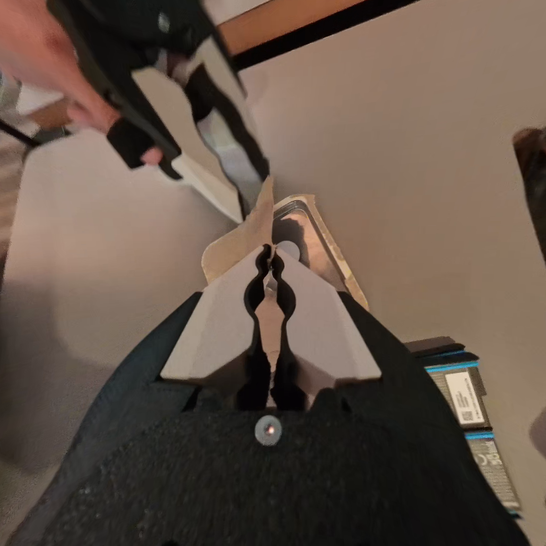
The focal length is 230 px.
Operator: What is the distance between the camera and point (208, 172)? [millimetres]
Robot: 149 mm
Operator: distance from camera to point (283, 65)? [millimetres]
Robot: 245 mm
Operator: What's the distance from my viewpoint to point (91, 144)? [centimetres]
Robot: 31.7 cm
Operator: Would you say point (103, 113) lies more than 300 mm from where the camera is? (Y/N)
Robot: N
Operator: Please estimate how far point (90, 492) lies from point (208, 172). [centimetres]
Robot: 15.1 cm
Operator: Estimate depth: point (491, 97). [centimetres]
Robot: 18.0 cm
